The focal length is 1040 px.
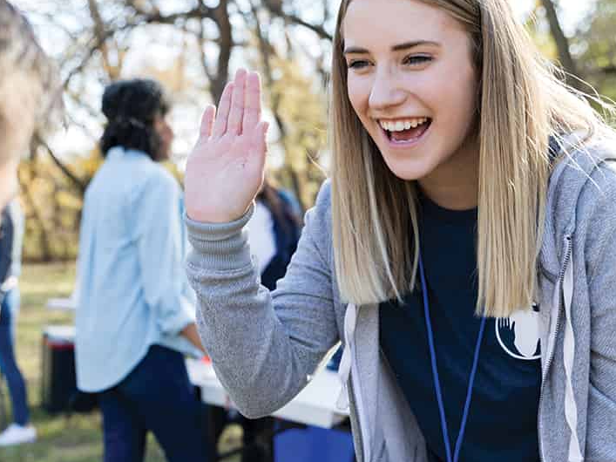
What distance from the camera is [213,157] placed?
5.70 ft

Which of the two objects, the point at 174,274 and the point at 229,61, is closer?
the point at 174,274

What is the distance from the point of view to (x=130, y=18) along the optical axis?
31.8 feet

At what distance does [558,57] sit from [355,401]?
8.70 meters

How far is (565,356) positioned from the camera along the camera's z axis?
5.29 feet

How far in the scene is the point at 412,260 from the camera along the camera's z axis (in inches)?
73.6

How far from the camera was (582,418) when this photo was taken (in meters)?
1.61

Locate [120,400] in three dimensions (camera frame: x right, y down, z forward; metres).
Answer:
(-0.72, 0.65, 3.96)

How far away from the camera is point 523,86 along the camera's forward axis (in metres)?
1.71

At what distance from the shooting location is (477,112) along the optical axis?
5.85 ft

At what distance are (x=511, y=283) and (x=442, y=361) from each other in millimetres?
225

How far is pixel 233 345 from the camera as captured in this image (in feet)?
5.74

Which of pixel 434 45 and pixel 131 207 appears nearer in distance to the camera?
pixel 434 45

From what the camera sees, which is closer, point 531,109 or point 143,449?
point 531,109

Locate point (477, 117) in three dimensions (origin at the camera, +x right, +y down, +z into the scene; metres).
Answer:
(0.29, -0.19, 1.79)

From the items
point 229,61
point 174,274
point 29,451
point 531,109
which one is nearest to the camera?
point 531,109

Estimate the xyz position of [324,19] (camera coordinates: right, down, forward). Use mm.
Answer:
(147, -1917, 9465)

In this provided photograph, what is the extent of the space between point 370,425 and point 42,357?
631 centimetres

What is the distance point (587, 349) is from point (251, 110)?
2.20 feet

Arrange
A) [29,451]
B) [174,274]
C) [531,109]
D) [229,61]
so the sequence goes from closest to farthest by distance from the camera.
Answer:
[531,109], [174,274], [29,451], [229,61]

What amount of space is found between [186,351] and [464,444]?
7.33 feet

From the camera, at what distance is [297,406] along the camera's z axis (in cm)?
354

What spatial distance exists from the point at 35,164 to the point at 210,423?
13.7 meters
